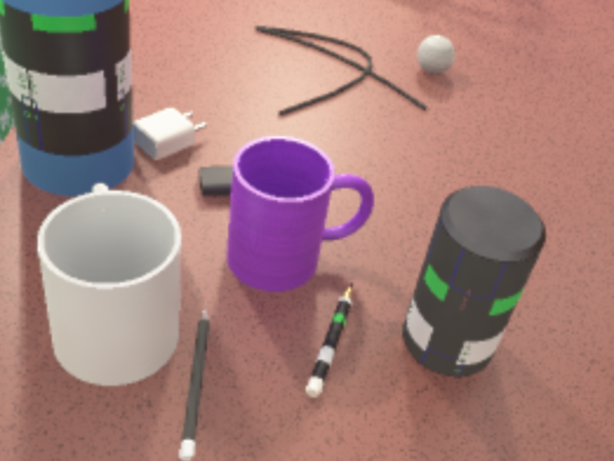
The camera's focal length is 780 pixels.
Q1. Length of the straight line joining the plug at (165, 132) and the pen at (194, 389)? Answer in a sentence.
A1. The distance from the plug at (165, 132) to the pen at (194, 389) is 9.5 inches.

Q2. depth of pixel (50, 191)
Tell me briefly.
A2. The camera depth at pixel (50, 191) is 24.2 inches.

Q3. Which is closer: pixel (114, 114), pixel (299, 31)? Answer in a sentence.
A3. Weighing pixel (114, 114) against pixel (299, 31) for camera distance, the nearer is pixel (114, 114).

